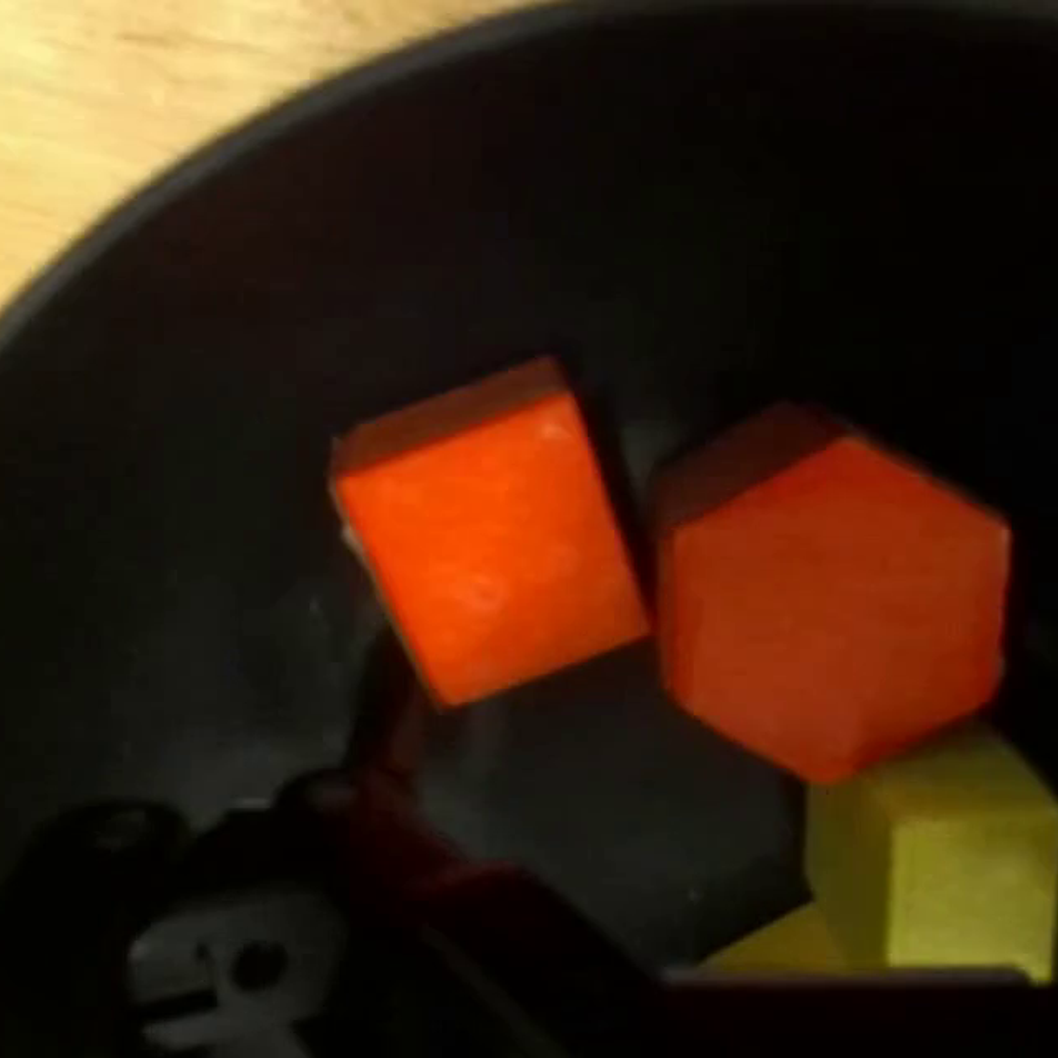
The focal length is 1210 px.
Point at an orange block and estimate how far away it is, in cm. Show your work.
Location: (494, 537)
Edge pixels: (434, 398), (538, 677)
Size in pixels = √((538 - 434)² + (677 - 398)²) = 298 px
Real size ≈ 3.5 cm
Distance = focal length × real size / size in pixels = 1210 × 3.5 / 298 = 14.2 cm
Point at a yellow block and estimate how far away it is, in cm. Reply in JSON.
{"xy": [972, 860], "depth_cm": 13.2}
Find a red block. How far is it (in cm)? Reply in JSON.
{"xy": [838, 603], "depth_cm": 13.2}
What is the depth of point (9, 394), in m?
0.099
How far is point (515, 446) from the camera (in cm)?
12.9
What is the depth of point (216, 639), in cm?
14.8
